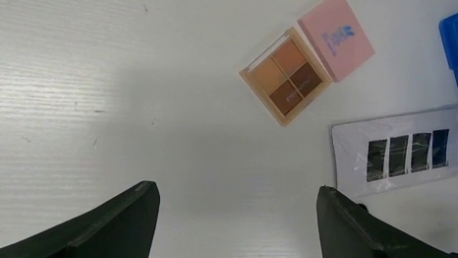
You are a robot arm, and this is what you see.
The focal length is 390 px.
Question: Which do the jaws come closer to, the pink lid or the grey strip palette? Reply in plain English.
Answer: The fingertips lie closer to one of the pink lid and the grey strip palette: the pink lid.

